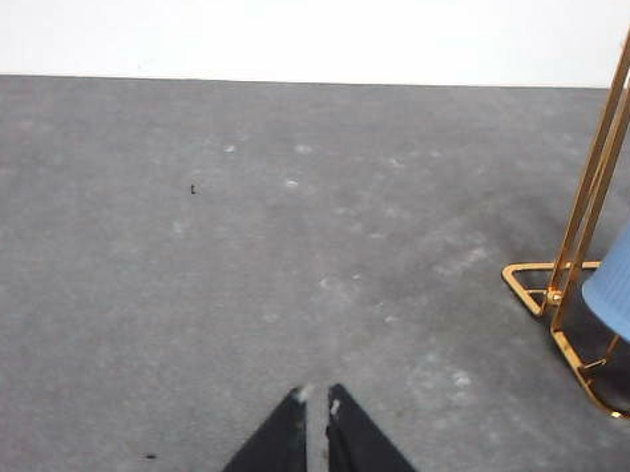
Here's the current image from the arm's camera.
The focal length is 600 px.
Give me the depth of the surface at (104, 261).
Around 0.374 metres

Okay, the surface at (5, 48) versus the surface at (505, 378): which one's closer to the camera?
The surface at (505, 378)

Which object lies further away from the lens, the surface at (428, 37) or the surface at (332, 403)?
The surface at (428, 37)

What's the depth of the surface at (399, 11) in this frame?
Around 0.697 metres

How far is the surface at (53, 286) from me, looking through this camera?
Around 0.349 metres

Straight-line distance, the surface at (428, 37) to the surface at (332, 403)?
Around 0.673 metres

